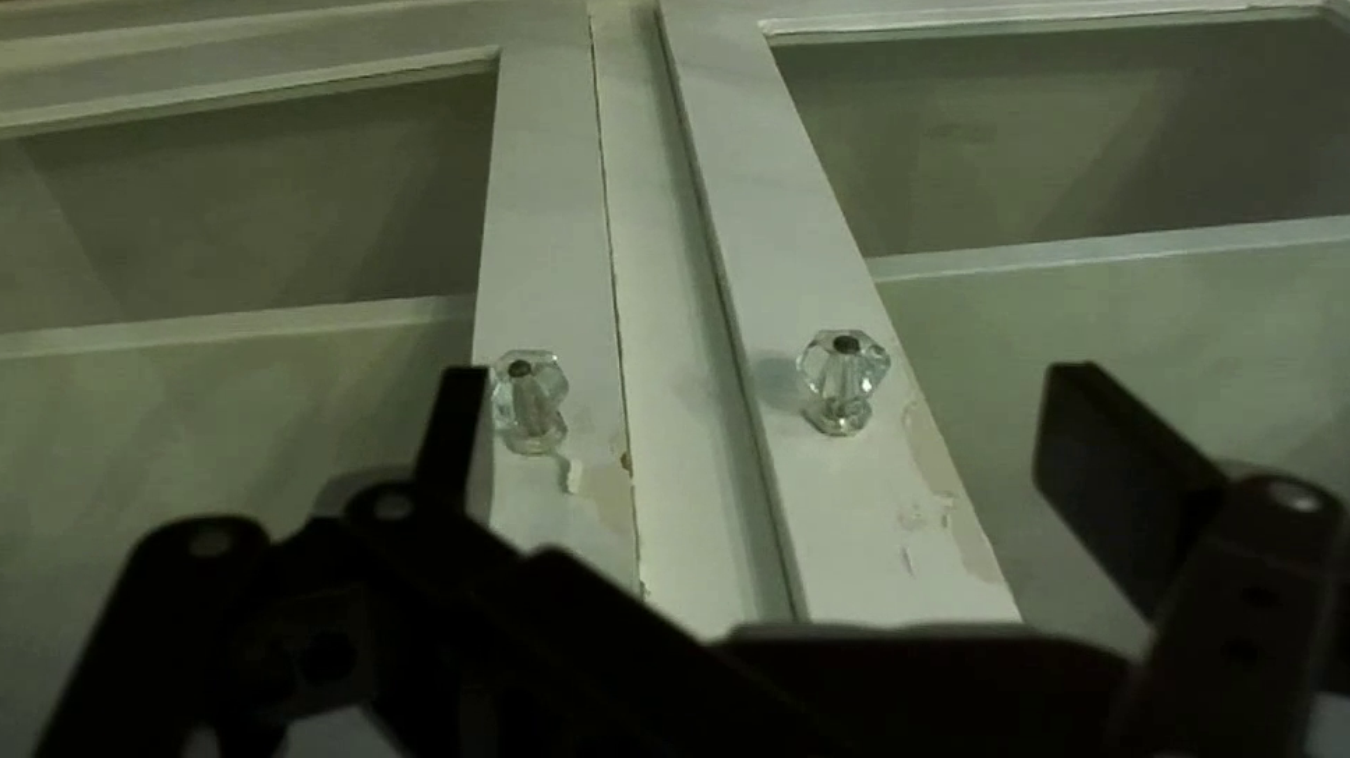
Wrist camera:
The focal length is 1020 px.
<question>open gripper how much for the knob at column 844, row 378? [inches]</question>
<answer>Just about 1 inch.</answer>
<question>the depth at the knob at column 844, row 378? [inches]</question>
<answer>Somewhere near 13 inches.</answer>
